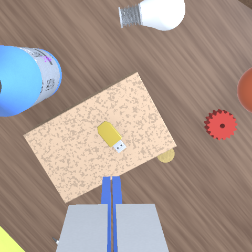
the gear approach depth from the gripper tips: 11.7 in
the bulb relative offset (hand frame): 2.0 in to the right, then 4.3 in up, then 10.3 in forward
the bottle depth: 11.6 in
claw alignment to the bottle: 3.5 in to the left, then 1.6 in up
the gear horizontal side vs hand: right
